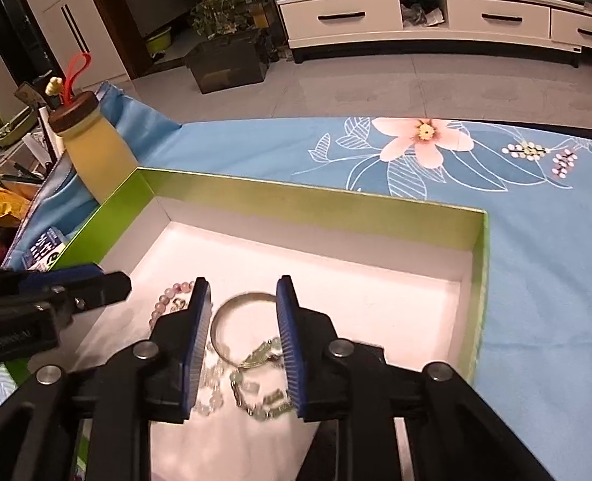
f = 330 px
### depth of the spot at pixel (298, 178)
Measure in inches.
12.7

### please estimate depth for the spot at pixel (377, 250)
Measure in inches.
8.7

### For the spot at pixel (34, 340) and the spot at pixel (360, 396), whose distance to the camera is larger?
spot at pixel (34, 340)

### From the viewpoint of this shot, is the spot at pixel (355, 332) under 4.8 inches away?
nope

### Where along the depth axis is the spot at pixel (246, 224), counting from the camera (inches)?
10.2

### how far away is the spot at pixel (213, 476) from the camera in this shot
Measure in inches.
6.3

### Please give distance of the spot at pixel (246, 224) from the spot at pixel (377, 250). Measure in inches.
4.1

